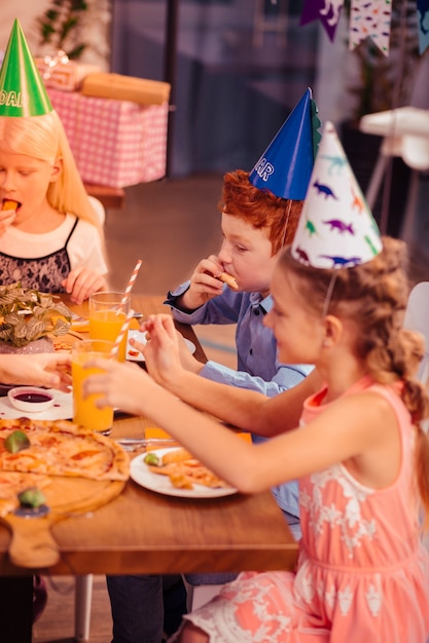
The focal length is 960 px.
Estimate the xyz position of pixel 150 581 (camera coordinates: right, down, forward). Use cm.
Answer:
(-14, 56, 207)

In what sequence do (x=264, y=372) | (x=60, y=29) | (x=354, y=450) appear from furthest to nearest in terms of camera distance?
1. (x=60, y=29)
2. (x=264, y=372)
3. (x=354, y=450)

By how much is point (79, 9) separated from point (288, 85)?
292cm

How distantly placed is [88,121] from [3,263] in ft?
5.97

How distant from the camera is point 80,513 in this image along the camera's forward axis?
4.64 feet

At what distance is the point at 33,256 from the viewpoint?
270cm

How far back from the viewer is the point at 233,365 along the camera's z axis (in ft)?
14.3

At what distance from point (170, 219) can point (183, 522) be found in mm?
5629

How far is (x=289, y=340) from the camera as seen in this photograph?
5.01 feet

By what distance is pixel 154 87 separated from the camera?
14.4 feet

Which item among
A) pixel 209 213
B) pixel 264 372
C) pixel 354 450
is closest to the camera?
pixel 354 450

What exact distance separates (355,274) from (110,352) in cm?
45

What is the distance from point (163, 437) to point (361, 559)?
0.41 m

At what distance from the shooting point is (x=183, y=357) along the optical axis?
197 cm

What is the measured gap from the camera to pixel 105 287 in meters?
2.57

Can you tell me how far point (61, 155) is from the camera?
2615 millimetres

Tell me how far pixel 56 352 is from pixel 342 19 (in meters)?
5.94

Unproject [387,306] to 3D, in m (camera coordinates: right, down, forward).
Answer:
(0.27, -0.02, 1.48)

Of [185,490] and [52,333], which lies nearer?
[185,490]

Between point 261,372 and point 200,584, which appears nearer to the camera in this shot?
point 200,584

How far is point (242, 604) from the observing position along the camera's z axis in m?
1.55

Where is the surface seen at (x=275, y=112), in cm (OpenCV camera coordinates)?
(51, -177, 812)

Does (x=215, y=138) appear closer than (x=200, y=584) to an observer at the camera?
No
